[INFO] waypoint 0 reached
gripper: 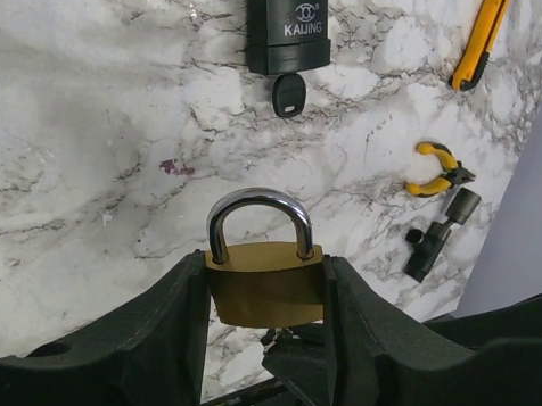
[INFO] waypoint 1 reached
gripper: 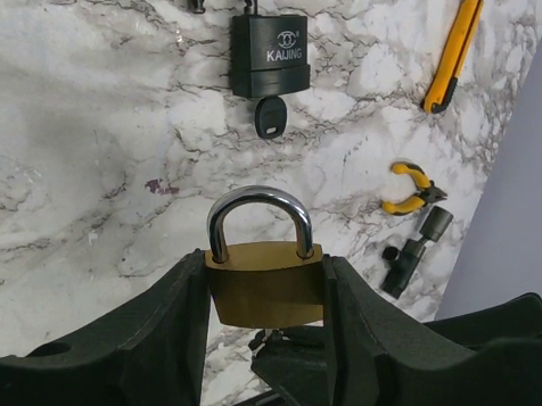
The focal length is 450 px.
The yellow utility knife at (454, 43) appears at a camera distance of 45.7 cm.
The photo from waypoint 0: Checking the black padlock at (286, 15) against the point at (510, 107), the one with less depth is the black padlock at (286, 15).
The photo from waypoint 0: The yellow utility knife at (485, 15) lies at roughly 43.0 cm from the camera.
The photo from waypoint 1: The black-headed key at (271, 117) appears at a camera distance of 30.3 cm.
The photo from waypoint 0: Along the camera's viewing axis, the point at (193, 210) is 30.0 cm out.
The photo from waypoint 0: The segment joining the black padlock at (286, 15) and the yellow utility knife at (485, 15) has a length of 27.7 cm.
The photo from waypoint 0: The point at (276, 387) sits 45.2 cm from the camera.
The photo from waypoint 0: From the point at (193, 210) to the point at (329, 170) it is 13.1 cm.
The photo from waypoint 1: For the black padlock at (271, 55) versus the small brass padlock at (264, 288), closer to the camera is the small brass padlock.
